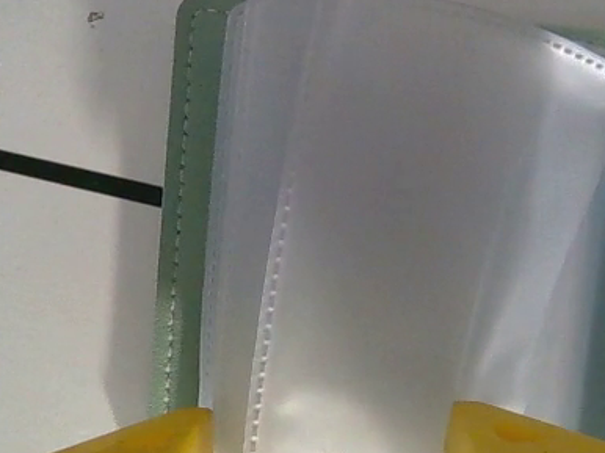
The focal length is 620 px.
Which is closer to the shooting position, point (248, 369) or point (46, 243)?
point (248, 369)

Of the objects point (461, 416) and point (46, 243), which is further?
point (46, 243)

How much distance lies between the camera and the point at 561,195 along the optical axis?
102 millimetres

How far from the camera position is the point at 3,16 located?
0.122 meters

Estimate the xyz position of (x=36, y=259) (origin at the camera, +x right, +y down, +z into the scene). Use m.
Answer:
(-0.053, 0.007, 0.126)

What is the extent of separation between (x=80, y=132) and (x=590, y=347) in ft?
0.335

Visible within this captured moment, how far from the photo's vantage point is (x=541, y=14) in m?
0.105

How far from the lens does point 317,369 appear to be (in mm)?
98

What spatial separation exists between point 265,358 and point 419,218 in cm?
3.2

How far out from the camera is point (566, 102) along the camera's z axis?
0.325 feet

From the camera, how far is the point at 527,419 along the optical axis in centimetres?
8.2

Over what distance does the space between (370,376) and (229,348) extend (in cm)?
2.3

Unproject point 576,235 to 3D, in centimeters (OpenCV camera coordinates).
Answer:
(4.7, 0.2, 10.5)

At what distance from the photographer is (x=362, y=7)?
3.68 inches

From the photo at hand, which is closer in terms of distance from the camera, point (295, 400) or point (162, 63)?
point (295, 400)

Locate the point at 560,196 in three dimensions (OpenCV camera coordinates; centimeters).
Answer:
(4.3, -0.5, 10.2)

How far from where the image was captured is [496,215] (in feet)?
0.327

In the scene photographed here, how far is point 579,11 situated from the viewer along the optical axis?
10.4cm

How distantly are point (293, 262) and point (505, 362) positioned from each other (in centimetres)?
4.1
